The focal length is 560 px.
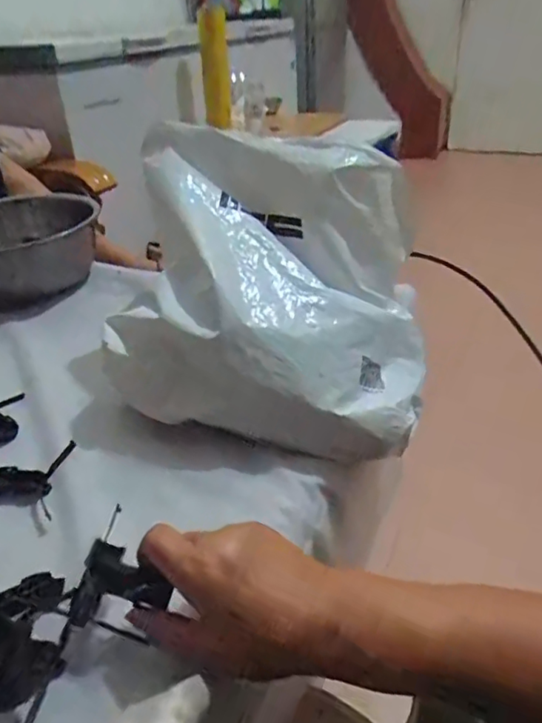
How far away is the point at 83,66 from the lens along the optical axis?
166.8 centimetres

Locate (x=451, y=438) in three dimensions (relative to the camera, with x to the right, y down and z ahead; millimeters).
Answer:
(211, 90, 653)

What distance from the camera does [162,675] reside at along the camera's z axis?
30.5 cm

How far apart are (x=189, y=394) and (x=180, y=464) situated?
0.057 metres

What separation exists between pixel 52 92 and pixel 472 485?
1.414 meters

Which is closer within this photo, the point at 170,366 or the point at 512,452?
the point at 170,366

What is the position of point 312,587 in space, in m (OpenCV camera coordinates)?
(0.022, 0.122, 0.302)

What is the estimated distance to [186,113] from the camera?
6.292 feet

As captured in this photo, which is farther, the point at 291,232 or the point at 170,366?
the point at 291,232

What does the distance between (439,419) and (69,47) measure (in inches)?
63.41

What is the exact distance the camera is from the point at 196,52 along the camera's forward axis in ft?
6.038

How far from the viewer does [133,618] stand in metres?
0.319

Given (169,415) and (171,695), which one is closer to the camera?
(171,695)

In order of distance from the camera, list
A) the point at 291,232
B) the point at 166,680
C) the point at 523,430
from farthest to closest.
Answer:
1. the point at 523,430
2. the point at 291,232
3. the point at 166,680

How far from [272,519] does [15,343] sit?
0.393m

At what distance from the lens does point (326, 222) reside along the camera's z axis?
52.3 centimetres

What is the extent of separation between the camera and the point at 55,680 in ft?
1.033

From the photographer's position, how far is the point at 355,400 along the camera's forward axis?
0.456m

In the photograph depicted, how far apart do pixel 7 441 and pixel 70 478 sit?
84 mm

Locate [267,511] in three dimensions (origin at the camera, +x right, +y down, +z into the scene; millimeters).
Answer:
(-2, 110, 409)

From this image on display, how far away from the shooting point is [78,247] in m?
0.777

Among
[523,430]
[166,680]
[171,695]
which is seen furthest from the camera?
[523,430]

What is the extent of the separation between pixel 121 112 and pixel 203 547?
1704 mm
